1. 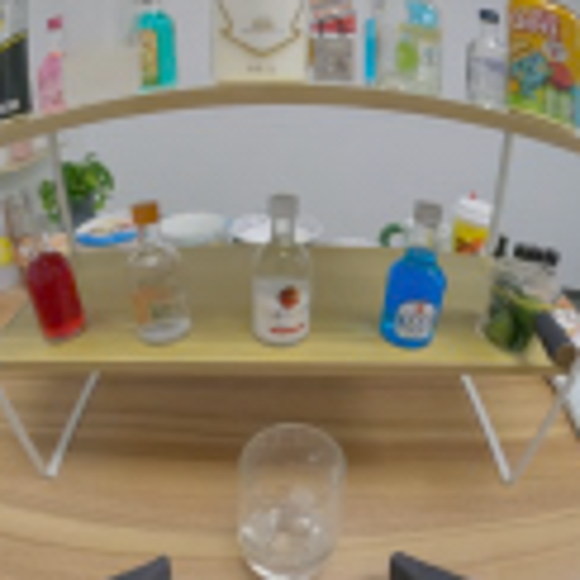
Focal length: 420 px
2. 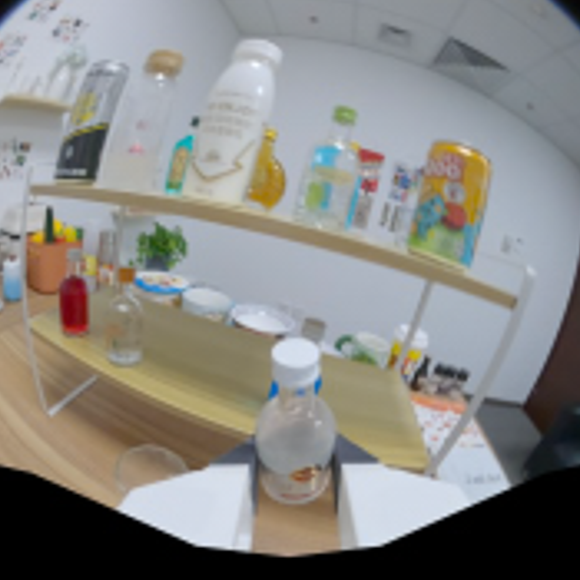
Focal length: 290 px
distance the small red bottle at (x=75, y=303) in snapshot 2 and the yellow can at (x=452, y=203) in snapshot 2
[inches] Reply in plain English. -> Measured point to point, the small red bottle at (x=75, y=303) in snapshot 2 and the yellow can at (x=452, y=203) in snapshot 2 are 14.2 inches apart.
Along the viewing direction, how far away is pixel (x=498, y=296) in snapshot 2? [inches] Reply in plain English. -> The depth of pixel (x=498, y=296) in snapshot 2 is 6.5 inches.
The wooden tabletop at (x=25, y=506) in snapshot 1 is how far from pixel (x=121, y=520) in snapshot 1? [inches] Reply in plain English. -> The direct distance between pixel (x=121, y=520) in snapshot 1 and the wooden tabletop at (x=25, y=506) in snapshot 1 works out to 4.3 inches.
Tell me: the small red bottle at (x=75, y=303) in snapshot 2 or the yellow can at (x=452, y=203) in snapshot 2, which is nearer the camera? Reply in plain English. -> When the small red bottle at (x=75, y=303) in snapshot 2 and the yellow can at (x=452, y=203) in snapshot 2 are compared by distance to the camera, the closer is the yellow can.
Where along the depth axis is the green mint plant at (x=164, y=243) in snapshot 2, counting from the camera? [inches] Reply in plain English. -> The range from the camera to the green mint plant at (x=164, y=243) in snapshot 2 is 55.1 inches.
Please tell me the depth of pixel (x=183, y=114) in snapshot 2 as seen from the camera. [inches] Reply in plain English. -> Pixel (x=183, y=114) in snapshot 2 appears at a camera distance of 61.3 inches.
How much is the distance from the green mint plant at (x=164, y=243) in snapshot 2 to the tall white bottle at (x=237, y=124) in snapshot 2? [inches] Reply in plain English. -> The real-world distance between the green mint plant at (x=164, y=243) in snapshot 2 and the tall white bottle at (x=237, y=124) in snapshot 2 is approximately 54.0 inches.
